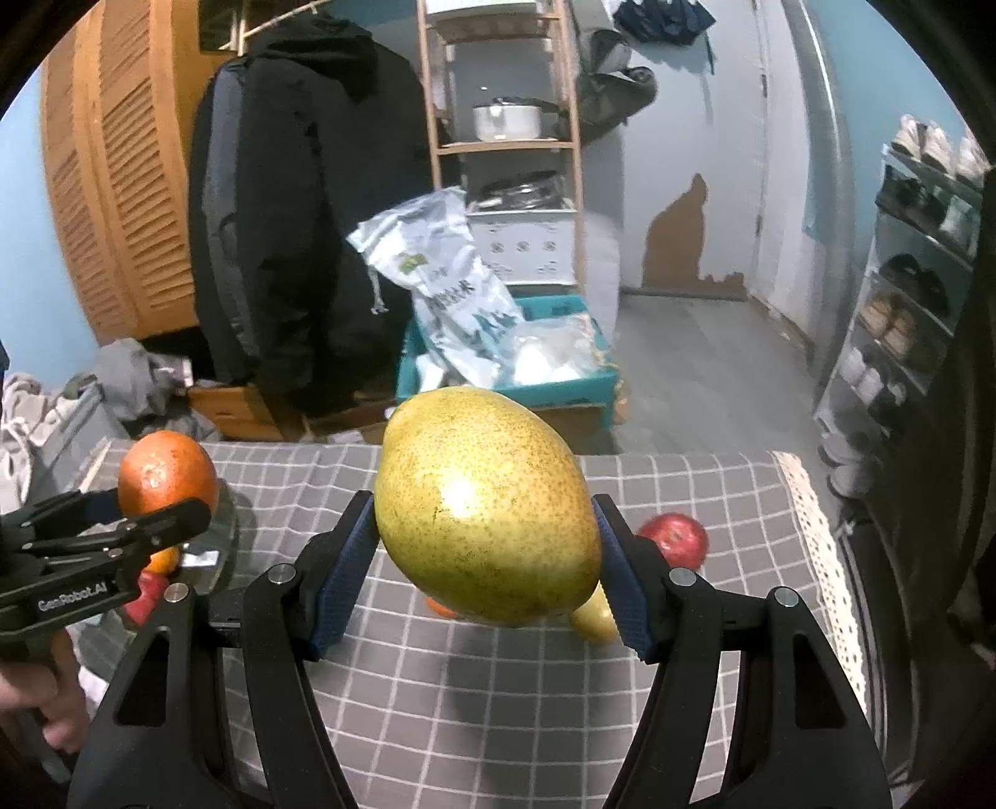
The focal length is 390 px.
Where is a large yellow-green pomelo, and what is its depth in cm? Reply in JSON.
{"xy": [482, 506], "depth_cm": 7.9}
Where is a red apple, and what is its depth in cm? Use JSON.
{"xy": [683, 540], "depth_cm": 28.3}
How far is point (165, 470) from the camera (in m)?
0.137
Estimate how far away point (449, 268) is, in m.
0.647
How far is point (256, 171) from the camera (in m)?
0.482
